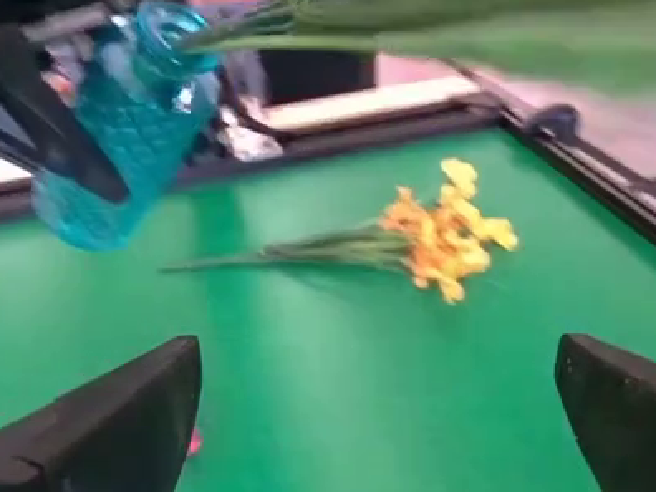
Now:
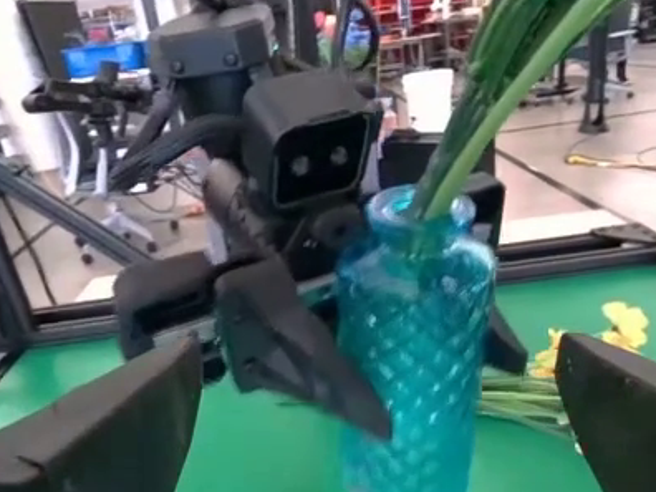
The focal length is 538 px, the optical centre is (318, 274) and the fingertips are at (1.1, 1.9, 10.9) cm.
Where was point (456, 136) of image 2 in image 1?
[250, 25]
